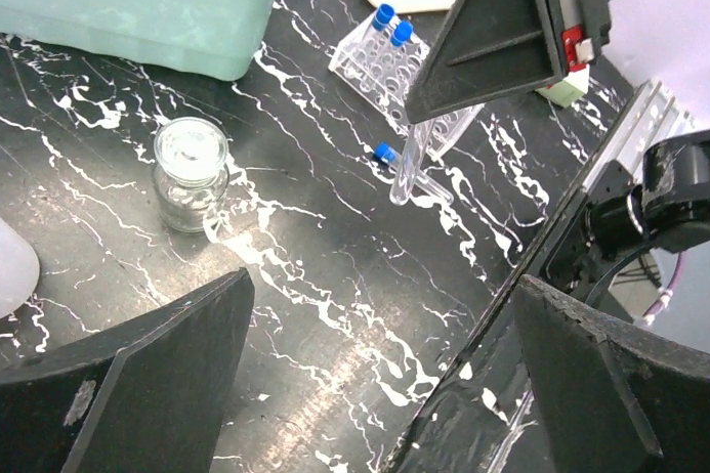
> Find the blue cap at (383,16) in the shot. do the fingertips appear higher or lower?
lower
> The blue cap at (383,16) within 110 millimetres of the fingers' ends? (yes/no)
no
